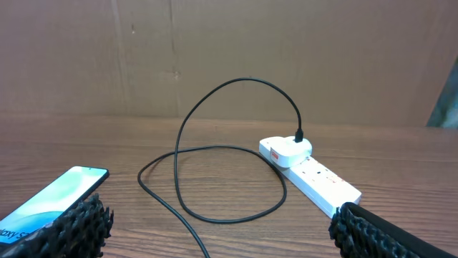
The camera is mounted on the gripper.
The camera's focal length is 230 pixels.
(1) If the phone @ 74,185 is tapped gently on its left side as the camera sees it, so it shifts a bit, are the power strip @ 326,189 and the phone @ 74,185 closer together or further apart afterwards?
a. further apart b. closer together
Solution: b
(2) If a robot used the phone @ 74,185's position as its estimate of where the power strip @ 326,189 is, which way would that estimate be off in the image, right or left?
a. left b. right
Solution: a
